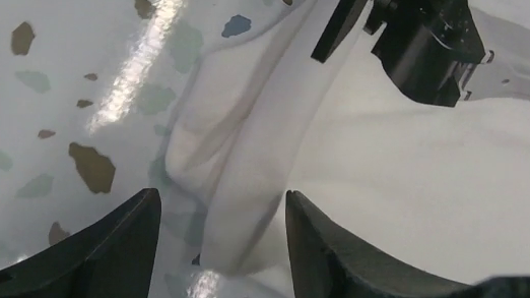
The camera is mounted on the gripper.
> If I'm looking through this camera, how far away is the white cloth near (452, 190)? Report lengths in centimeters.
Roughly 18.8 cm
> What lateral offset separates the white cloth near (452, 190) from the gripper's fingertips? Report lengths in centimeters.
10.8 cm to the right
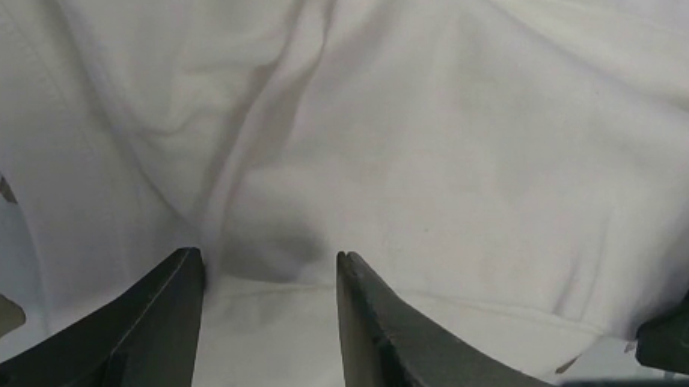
> If I'm looking through this camera, how far away is the white cloth near (447, 41)? Report lengths in centimeters.
Roughly 16.5 cm
> What lateral offset separates the white cloth near (447, 41) from the gripper's fingertips? Report lengths in centimeters.
5.0 cm to the right
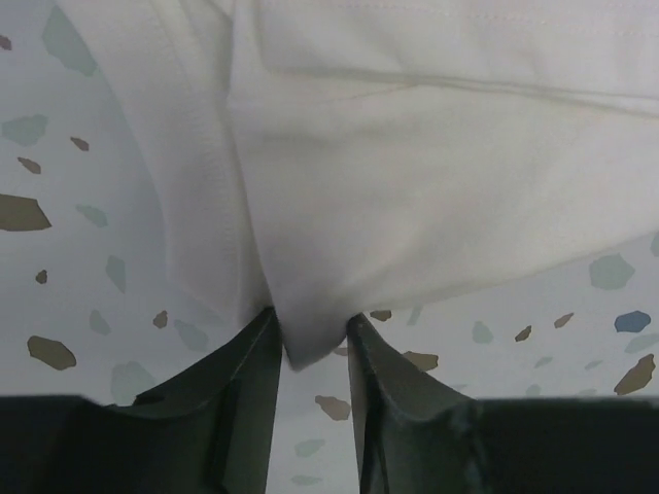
> If I'm looking through this camera, how far away is the white cloth near (410, 151)? Report lengths in centimeters.
Roughly 12.9 cm
> What lateral offset separates the white cloth near (410, 151) from the gripper's fingertips? Report lengths in centimeters.
3.2 cm to the right
